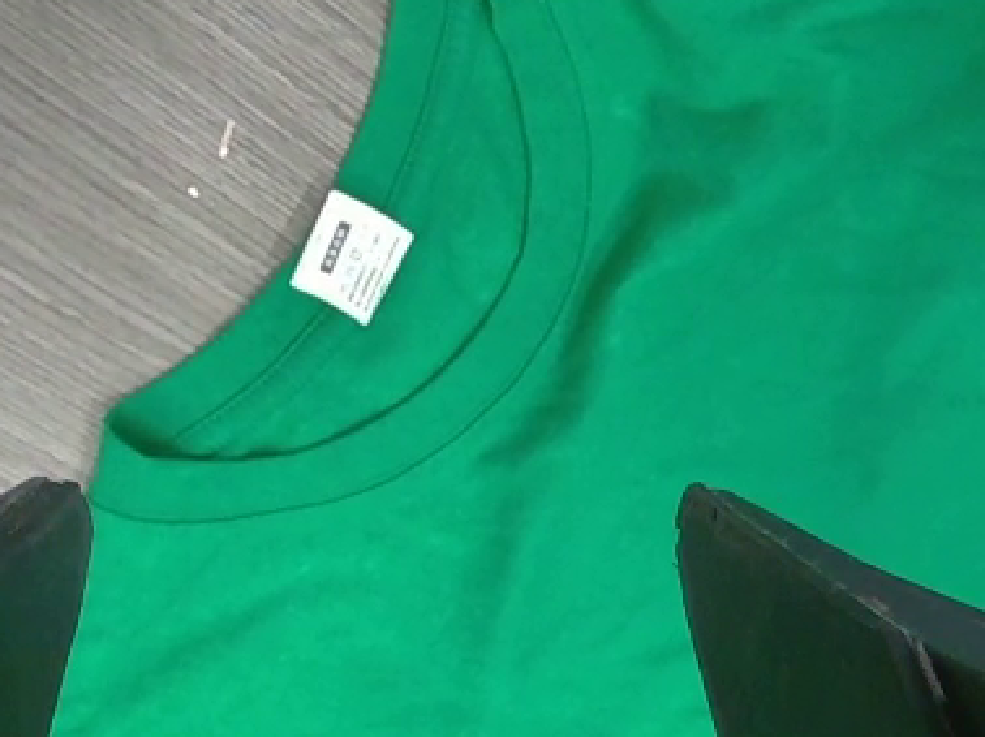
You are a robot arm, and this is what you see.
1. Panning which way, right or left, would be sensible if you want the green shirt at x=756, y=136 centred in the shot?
Right
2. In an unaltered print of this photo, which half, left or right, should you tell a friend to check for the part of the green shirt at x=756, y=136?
Right
